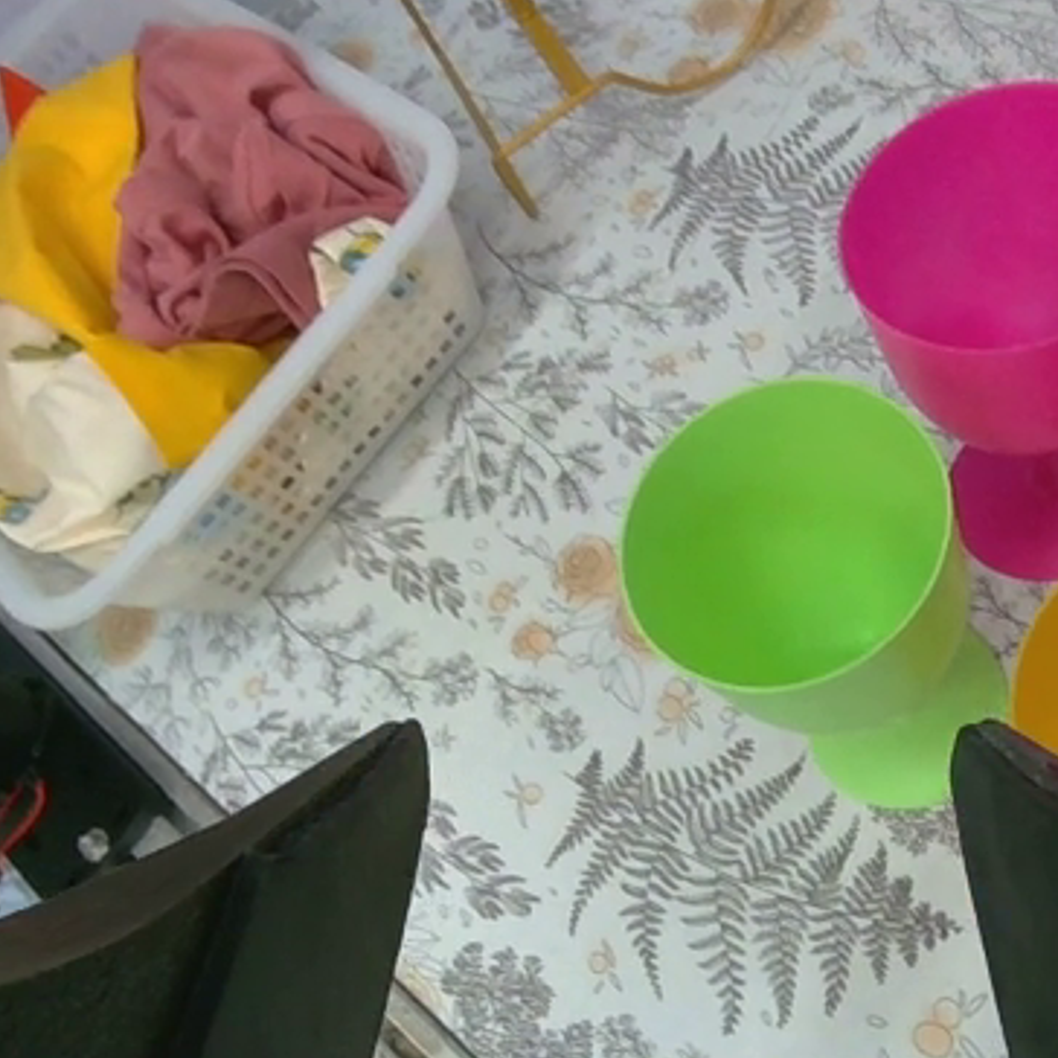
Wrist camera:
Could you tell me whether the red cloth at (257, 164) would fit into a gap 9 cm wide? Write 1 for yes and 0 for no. 0
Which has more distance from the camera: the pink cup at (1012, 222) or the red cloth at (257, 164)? red cloth
